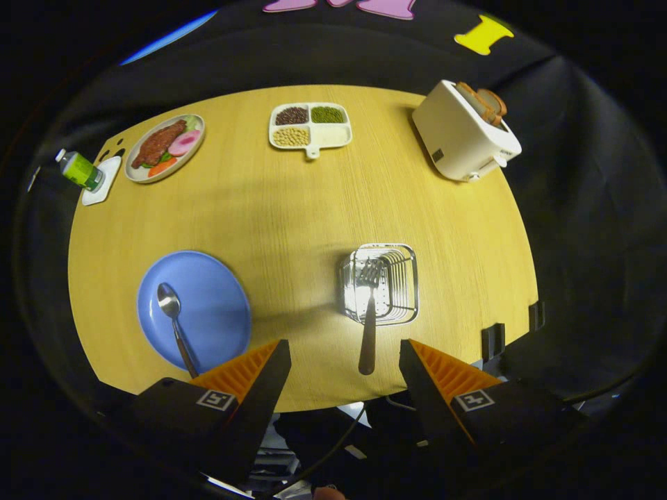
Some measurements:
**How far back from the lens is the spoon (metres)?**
0.277

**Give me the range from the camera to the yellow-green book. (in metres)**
yellow-green book not visible

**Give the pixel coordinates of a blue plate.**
[212, 305]

